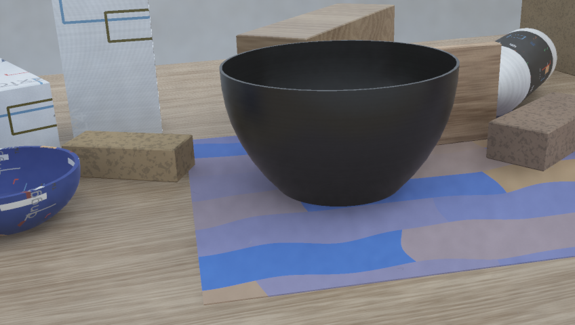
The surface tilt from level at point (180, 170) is 90°.
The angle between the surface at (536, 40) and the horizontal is 35°.
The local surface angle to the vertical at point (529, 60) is 34°.
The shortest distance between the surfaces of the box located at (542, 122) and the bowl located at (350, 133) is 4 centimetres.
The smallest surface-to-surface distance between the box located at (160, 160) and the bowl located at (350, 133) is 4 centimetres.
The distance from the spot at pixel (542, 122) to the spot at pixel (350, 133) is 15 centimetres.
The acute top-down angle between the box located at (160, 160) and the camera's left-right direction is 13°.
